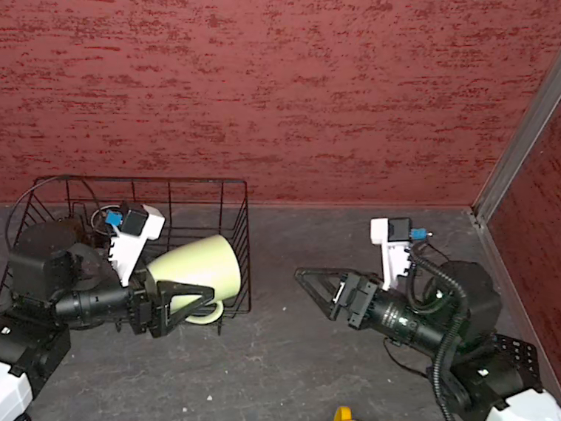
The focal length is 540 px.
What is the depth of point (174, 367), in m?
0.987
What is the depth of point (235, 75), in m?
1.004
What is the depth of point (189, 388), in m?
0.955
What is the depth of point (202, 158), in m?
1.166
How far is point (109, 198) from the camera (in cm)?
125.1
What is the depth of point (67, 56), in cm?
98.2
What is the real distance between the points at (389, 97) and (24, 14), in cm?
69.1
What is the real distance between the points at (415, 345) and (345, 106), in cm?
59.3
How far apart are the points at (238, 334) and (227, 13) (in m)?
0.574
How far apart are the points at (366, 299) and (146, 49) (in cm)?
61.7
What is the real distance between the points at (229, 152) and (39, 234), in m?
0.658
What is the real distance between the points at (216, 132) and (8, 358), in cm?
71.9
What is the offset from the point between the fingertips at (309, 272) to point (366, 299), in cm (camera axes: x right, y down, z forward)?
5.1, 3.0, -8.8
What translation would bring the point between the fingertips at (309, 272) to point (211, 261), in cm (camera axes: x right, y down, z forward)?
-13.3, -1.5, -6.2
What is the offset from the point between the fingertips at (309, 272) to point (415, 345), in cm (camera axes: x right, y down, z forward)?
10.8, 8.4, -9.0
